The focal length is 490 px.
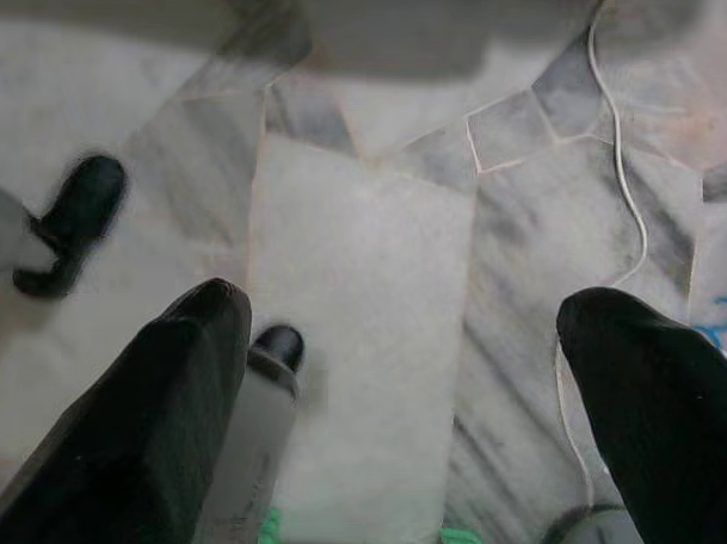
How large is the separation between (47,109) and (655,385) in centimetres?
75.1

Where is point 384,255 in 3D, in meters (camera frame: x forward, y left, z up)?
(0.670, -0.029, 0.023)

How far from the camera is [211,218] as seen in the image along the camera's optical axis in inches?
25.63

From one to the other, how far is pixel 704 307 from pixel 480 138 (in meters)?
0.402

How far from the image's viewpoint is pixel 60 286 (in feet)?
2.045

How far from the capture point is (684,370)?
0.218ft

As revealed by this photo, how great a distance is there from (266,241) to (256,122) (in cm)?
16.0

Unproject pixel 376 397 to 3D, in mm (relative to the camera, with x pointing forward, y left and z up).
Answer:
(679, -18, -173)

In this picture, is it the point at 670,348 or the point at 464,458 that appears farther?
the point at 464,458

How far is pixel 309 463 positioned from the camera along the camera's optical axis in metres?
0.679

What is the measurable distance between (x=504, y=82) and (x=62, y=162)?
597 millimetres

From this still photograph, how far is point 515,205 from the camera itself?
68.0 centimetres

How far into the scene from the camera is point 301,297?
66.4 cm

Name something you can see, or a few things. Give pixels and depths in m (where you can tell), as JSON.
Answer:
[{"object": "pale floor", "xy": [367, 288], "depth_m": 0.670}, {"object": "white cable", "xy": [620, 167]}]

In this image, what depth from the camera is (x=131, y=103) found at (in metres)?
0.638

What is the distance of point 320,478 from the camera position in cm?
68.1

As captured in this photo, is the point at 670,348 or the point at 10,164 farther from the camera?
the point at 10,164
